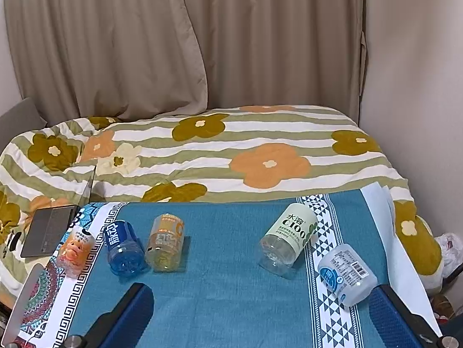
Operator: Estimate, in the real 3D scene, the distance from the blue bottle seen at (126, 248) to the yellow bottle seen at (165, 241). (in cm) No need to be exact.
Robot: About 7 cm
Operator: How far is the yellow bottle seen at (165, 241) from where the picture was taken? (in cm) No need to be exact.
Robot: About 38 cm
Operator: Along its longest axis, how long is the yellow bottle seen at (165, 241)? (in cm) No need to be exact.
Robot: About 10 cm
